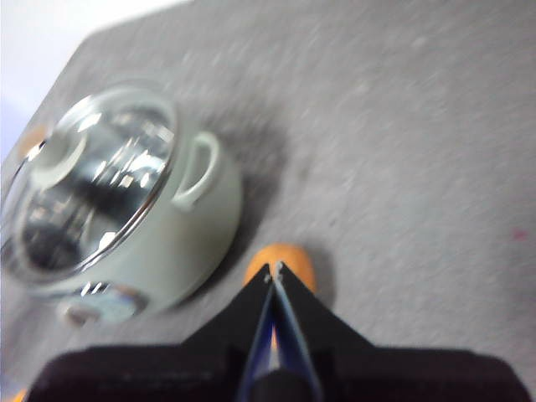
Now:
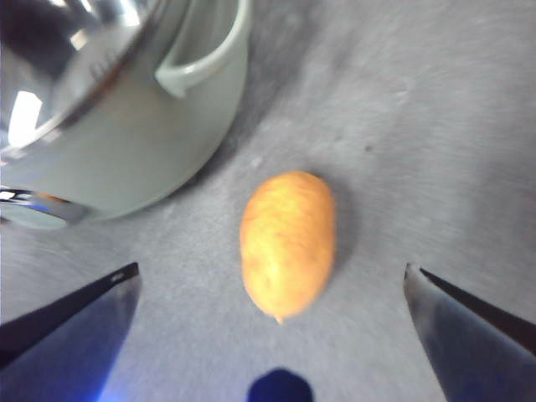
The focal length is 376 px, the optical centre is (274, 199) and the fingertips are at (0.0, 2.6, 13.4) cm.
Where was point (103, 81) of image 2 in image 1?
[142, 208]
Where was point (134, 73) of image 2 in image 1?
[159, 201]
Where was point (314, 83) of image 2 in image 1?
[290, 191]
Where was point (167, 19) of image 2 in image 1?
[176, 168]
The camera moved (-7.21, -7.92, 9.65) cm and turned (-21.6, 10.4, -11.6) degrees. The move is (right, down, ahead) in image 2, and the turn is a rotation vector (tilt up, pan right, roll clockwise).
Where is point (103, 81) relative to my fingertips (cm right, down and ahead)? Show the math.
In image 1: (142, 208)
Lens distortion: small
Corrected for the turn = (142, 208) rotated by (21.6, -10.4, 11.6) degrees = (60, 14)
Parallax in y = 14 - 81 = -67 px
Pixels from centre = 14 - 199 = -185 px
Depth = (focal length × move down - pixels from centre × move ahead) / parallax = (376 × (-7.92) - (-185) × 9.65) / (-67) = (-2977.92 - (-1785.25)) / (-67) = -1192.67 / (-67) = 17.8 cm
Right of the camera = (x - centre x) × depth / focal length = (103 - 274) × 17.8 / 376 = -8.1 cm
Down from the camera = (y - centre y) × depth / focal length = (81 - 199) × 17.8 / 376 = -5.6 cm
From the fingertips = (right, down, depth) - fingertips = (-8.1, -5.6, 17.8) - (0.0, 2.6, 13.4) = (-8.1, -8.2, 4.4) cm
Between the fingers? no
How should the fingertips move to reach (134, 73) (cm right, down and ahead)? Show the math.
In image 1: (159, 201)
Lens distortion: small
Corrected for the turn = (159, 201) rotated by (21.6, -10.4, 11.6) degrees = (82, 11)
Parallax in y = 11 - 73 = -62 px
Pixels from centre = 11 - 199 = -188 px
Depth = (focal length × move down - pixels from centre × move ahead) / parallax = (376 × (-7.92) - (-188) × 9.65) / (-62) = (-2977.92 - (-1814.2)) / (-62) = -1163.72 / (-62) = 18.8 cm
Right of the camera = (x - centre x) × depth / focal length = (134 - 274) × 18.8 / 376 = -7.0 cm
Down from the camera = (y - centre y) × depth / focal length = (73 - 199) × 18.8 / 376 = -6.3 cm
From the fingertips = (right, down, depth) - fingertips = (-7.0, -6.3, 18.8) - (0.0, 2.6, 13.4) = (-7.0, -8.9, 5.4) cm
Between the fingers? no
